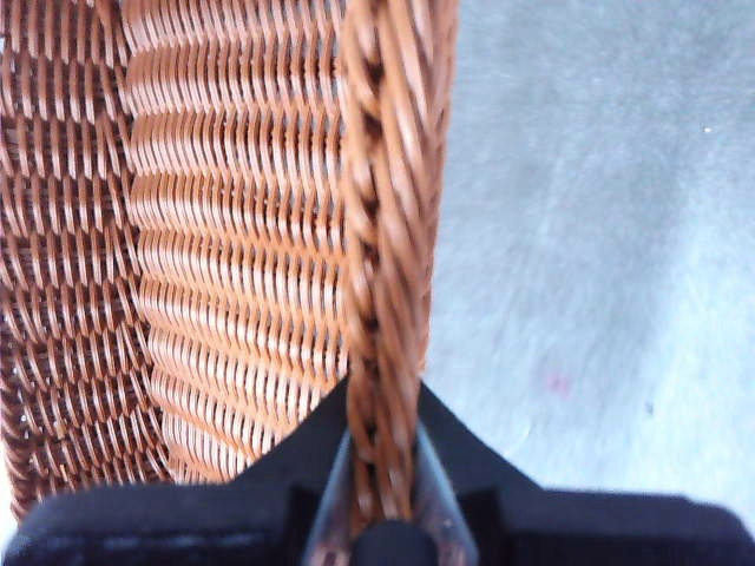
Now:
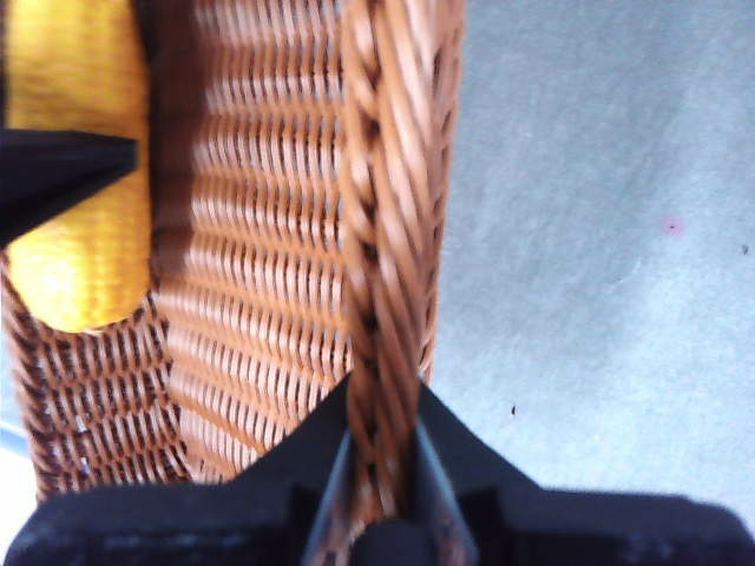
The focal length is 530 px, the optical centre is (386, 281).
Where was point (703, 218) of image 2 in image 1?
[591, 374]
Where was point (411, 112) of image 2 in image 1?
moved
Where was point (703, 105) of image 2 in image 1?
[564, 241]
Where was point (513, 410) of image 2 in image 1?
out of view
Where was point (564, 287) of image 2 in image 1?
hidden
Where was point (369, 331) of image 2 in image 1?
moved
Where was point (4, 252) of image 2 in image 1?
out of view
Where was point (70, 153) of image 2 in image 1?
out of view
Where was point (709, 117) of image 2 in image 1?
[573, 254]
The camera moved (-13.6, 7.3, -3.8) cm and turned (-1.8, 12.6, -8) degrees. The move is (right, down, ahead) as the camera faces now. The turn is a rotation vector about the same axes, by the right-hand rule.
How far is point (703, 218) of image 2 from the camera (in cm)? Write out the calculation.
In image 1: (591, 374)
Lens distortion: small
Without the rotation = (591, 374) rotated by (1.8, -12.6, 8) degrees = (453, 370)
Disparity in x = 453 − 703 = -250 px
Pixels from centre = 453 − 386 = 67 px
Depth = (focal length × move right − pixels from centre × move ahead) ÷ disparity = (530 × (-13.6) − 67 × (-3.8)) ÷ (-250) = (-7208 − (-254.6)) ÷ (-250) = -6953.4 ÷ (-250) = 27.8 cm
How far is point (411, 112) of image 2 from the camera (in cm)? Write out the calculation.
In image 1: it moved, so can't triangulate
Depth by eye ≈ 8.8 cm
